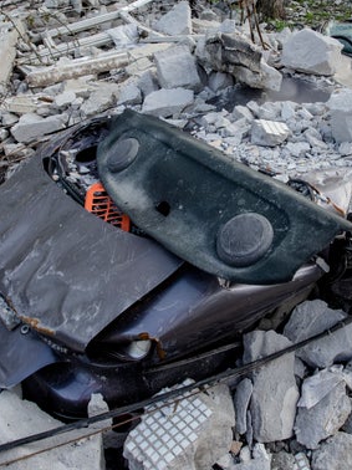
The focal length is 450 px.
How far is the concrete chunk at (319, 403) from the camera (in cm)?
180.5
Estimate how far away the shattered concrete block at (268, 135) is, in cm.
221.0
